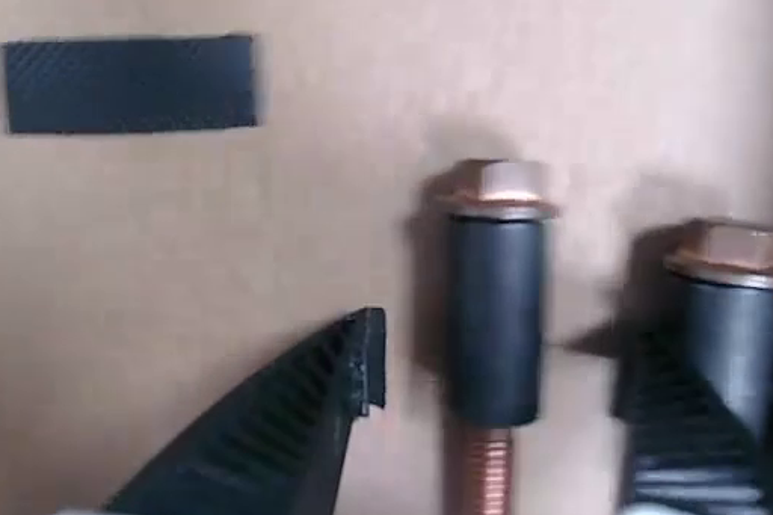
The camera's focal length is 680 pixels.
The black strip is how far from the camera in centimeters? 13 cm.
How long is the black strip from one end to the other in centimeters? 5 cm.
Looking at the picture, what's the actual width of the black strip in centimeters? 2 cm.
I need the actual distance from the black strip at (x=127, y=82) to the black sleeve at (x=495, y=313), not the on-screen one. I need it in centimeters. 8 cm.
